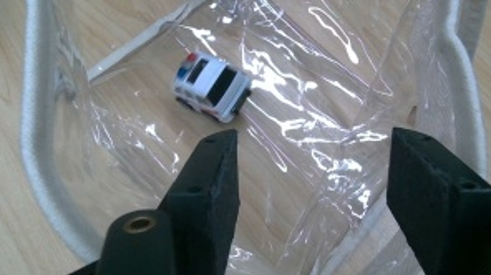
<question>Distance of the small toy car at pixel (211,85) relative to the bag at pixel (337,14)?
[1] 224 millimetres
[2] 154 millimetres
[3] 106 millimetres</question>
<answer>2</answer>
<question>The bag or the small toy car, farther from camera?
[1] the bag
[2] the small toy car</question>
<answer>1</answer>
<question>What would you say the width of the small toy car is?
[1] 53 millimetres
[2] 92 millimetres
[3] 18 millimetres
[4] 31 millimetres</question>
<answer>1</answer>
